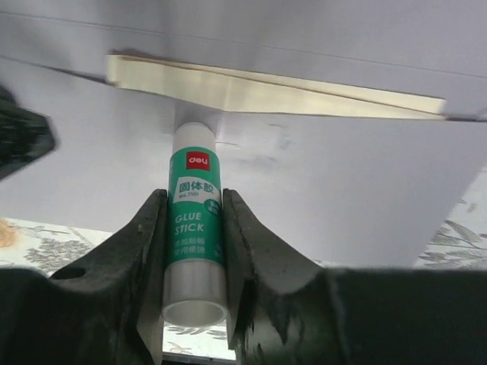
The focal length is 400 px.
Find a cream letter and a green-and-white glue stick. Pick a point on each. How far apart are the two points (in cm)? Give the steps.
Cream letter: at (265, 90), depth ≈ 15.3 cm
Green-and-white glue stick: at (196, 218), depth ≈ 12.5 cm
Difference across the image ≈ 5.2 cm
Depth difference = 15.3 − 12.5 = 2.8 cm
Total distance = √(difference across the image² + depth difference²) = √(5.2² + 2.8²) = 5.9 cm
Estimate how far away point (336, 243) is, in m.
0.204
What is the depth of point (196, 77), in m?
0.152
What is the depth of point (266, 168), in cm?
17.7
